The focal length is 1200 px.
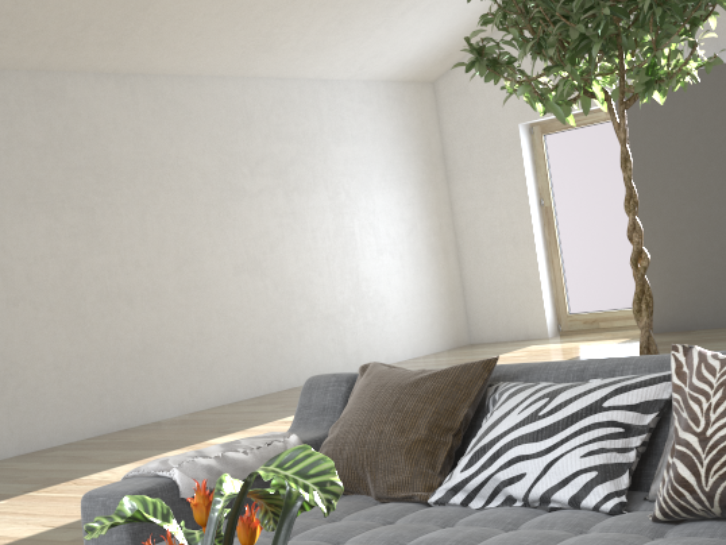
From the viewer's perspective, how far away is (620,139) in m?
3.31

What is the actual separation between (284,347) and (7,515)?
4.66 meters

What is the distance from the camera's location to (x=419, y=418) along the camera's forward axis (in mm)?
2997

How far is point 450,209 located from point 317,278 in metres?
2.14

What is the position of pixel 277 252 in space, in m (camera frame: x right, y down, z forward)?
(-0.76, -0.17, 10.64)

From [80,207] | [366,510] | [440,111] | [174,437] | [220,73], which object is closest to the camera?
[366,510]

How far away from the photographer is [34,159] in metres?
8.95

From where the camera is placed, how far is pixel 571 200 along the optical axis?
11.8 metres

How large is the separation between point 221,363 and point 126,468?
2.96m

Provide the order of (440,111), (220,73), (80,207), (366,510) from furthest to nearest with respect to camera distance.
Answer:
(440,111) → (220,73) → (80,207) → (366,510)

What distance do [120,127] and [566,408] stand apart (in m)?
7.39

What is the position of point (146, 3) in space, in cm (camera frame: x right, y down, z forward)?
(-157, -196, 879)

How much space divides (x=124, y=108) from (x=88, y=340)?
1883 mm

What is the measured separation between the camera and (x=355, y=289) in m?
11.3

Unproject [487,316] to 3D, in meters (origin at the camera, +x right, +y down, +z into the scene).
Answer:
(1.29, 0.46, 12.36)

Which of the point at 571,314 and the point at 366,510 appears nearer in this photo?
the point at 366,510

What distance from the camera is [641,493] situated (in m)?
2.65

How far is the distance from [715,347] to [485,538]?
22.5 ft

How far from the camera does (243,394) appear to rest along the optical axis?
33.4ft

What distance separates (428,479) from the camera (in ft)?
9.56

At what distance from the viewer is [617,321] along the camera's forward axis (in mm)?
11541

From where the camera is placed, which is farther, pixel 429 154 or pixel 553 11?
pixel 429 154

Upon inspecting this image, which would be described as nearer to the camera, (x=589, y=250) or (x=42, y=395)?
(x=42, y=395)
